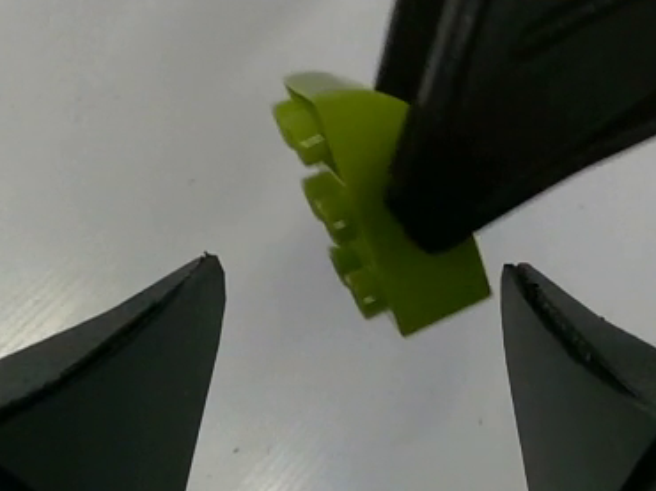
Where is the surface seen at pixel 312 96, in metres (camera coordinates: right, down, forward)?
(-0.002, -0.024, 0.112)

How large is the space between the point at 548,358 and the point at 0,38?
13.55 inches

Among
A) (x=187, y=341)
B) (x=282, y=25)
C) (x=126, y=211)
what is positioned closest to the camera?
(x=187, y=341)

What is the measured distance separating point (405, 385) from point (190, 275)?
27.4 centimetres

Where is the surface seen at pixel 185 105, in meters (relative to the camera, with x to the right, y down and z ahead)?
(-0.076, -0.076, 0.375)

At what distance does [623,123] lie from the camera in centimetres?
10.8

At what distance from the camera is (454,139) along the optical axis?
4.28 inches

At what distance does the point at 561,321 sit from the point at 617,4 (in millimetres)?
50

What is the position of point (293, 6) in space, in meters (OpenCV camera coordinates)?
(-0.020, -0.138, 0.392)

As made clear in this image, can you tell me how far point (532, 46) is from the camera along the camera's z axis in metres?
0.104

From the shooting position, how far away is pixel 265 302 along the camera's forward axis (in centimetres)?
37.7

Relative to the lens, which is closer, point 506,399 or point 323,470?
point 323,470

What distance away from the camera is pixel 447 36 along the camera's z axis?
10.3 centimetres

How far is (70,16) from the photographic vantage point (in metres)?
0.366

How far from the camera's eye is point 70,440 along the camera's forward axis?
0.086 meters

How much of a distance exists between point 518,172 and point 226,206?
0.278 m

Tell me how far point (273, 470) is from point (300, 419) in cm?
2.9

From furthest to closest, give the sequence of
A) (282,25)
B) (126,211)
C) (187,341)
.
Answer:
(282,25), (126,211), (187,341)

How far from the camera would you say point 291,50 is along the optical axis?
390 mm

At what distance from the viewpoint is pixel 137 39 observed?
37.2cm

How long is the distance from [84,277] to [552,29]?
0.304 m

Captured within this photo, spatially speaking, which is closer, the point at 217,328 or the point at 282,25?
the point at 217,328

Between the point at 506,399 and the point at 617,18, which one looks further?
the point at 506,399
